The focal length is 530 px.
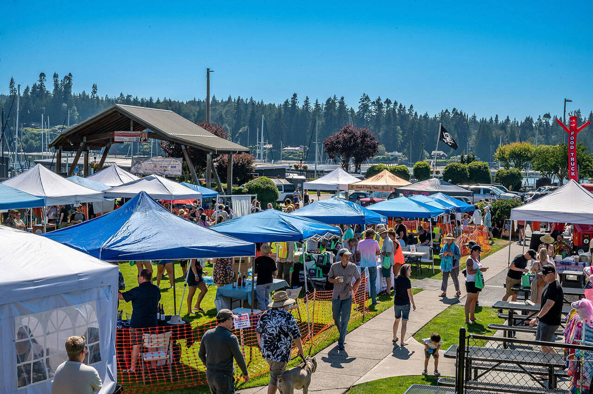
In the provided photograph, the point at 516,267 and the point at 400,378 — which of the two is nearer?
the point at 400,378

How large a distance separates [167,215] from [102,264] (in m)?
2.72

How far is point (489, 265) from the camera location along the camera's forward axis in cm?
1869

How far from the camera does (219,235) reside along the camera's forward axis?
9031mm

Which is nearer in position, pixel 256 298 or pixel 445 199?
pixel 256 298

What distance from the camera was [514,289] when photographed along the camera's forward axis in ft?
39.0

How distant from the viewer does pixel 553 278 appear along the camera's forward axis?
802cm

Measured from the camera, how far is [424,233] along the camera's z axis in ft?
67.6

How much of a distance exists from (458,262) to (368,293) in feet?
7.95

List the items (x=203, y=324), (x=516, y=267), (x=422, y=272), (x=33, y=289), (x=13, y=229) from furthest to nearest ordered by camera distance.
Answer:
(x=422, y=272)
(x=516, y=267)
(x=203, y=324)
(x=13, y=229)
(x=33, y=289)

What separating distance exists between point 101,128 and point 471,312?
2568 cm

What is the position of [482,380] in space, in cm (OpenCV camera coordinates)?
(273, 270, 780)

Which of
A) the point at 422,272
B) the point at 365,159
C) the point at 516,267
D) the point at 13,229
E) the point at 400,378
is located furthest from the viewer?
the point at 365,159

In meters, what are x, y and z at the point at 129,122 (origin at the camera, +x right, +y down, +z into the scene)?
(-9.55, -4.24, 30.36)

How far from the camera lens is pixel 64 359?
625 cm

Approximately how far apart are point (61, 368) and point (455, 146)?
3092 cm

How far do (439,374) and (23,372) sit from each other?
228 inches

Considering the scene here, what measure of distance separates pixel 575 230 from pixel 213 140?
1946cm

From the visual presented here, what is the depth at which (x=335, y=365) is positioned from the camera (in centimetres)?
862

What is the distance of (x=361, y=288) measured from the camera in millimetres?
13133

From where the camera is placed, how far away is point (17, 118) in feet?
258

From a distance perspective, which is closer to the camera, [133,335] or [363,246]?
[133,335]

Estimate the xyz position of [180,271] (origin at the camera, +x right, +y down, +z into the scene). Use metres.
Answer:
(-3.69, 2.37, 16.94)
